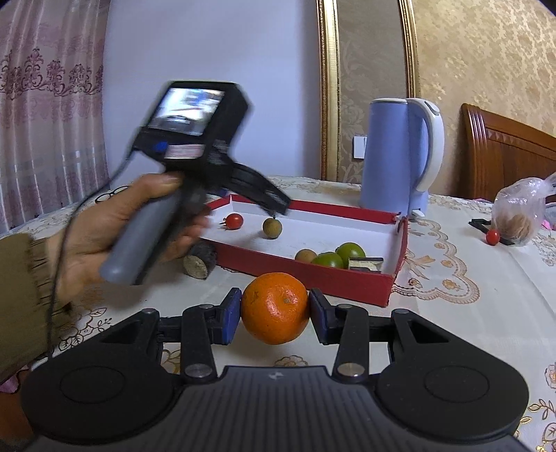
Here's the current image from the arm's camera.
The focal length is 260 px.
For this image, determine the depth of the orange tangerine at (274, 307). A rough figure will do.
Roughly 12 centimeters from the viewpoint.

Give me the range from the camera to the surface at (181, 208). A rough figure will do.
That's 19 centimeters.

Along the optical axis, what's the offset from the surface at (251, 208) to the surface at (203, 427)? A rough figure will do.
My estimate is -44 centimeters.

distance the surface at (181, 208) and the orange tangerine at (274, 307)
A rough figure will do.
roughly 12 centimeters

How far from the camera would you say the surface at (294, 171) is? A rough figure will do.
Roughly 111 centimeters.

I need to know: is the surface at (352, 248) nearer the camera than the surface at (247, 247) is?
yep

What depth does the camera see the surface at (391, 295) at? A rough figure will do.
I'd estimate 24 centimeters.

